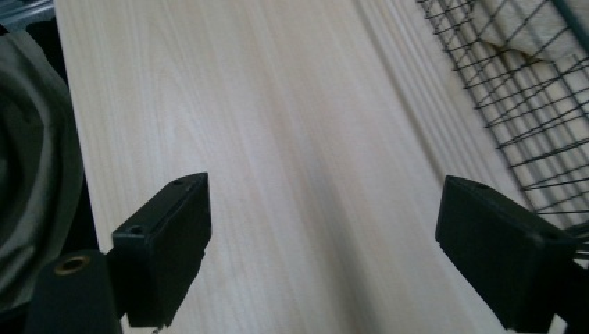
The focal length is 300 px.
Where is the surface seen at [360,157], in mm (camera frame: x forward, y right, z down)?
(182, 40, -5)

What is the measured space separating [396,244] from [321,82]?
10.8cm

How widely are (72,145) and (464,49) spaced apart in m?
0.350

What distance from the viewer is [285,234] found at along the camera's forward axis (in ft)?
0.583

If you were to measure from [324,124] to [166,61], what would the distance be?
0.395 feet

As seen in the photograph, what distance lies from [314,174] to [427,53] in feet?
0.346

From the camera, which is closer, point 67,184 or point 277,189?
point 277,189

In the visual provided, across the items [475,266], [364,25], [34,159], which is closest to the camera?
[475,266]

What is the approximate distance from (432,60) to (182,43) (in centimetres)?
16.9

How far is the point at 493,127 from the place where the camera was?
6.94 inches

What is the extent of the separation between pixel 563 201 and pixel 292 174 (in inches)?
5.92

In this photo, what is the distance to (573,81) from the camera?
6.93 inches

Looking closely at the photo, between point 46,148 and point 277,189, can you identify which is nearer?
point 277,189

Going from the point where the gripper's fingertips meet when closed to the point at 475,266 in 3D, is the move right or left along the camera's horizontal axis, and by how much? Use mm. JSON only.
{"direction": "right", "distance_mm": 39}

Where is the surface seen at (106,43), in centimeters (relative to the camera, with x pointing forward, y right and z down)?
(22.0, -13.8, -9.0)

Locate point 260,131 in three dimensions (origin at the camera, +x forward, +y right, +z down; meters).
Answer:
(0.192, -0.021, -0.022)

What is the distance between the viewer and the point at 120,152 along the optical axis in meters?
0.200

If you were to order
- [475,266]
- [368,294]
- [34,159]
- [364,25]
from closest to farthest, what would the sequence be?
[475,266], [368,294], [364,25], [34,159]

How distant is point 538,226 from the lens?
0.065 m

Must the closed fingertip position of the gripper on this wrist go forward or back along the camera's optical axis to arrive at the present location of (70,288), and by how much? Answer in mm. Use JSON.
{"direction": "back", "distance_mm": 59}

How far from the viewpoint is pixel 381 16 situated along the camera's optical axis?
200 millimetres

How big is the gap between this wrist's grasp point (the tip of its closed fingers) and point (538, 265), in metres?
0.067

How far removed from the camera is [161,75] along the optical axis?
0.685ft

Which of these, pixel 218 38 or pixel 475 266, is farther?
pixel 218 38

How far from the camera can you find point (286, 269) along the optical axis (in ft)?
0.569

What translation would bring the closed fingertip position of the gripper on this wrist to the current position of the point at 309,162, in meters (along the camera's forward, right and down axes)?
(0.072, 0.000, -0.009)

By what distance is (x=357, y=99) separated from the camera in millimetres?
189
